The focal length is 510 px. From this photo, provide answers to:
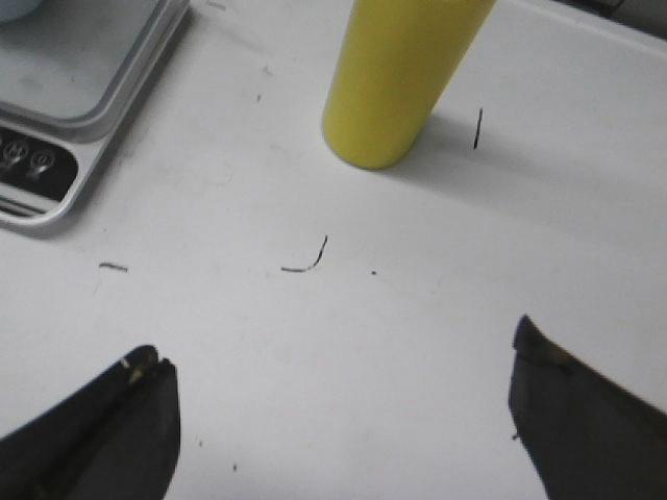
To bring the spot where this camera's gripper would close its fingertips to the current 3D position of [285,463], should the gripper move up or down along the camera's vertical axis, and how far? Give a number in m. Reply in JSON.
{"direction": "down", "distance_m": 0.084}

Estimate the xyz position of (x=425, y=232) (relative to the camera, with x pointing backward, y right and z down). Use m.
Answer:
(-0.336, 0.062, -0.003)

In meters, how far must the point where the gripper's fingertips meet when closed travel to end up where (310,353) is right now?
0.177

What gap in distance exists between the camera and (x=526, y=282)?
1.103ft

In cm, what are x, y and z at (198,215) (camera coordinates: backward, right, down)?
(-30.9, -7.9, -1.4)

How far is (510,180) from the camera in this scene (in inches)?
14.44

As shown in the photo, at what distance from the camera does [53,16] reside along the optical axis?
11.82 inches

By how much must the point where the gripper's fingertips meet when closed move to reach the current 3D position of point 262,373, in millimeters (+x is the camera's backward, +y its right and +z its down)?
(-164, -40, 42)

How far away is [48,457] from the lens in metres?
0.071

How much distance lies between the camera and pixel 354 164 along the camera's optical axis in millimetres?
342

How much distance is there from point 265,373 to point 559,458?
0.205 m

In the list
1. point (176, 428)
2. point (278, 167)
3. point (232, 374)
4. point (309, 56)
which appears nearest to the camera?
point (176, 428)

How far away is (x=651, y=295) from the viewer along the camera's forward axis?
1.152 feet

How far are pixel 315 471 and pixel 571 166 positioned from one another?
280 millimetres

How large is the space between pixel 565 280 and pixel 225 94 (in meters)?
0.259

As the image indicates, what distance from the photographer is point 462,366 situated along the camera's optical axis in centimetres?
30.5

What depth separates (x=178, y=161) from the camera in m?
0.320

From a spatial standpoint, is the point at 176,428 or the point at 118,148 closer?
the point at 176,428

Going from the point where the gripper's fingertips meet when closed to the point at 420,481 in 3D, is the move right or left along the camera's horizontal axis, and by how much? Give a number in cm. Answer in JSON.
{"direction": "right", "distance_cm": 4.5}

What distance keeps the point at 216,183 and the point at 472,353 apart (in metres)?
0.188

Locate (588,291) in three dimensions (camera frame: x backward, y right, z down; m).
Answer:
(-0.343, 0.171, 0.035)

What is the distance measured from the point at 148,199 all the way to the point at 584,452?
273 millimetres

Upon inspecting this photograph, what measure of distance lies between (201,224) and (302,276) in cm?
6.8

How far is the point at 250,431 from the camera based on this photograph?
26.8 centimetres

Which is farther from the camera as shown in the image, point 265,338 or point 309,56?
point 309,56

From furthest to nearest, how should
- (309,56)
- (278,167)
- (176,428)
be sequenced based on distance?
(309,56) → (278,167) → (176,428)

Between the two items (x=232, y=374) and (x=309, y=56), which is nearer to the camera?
(x=232, y=374)
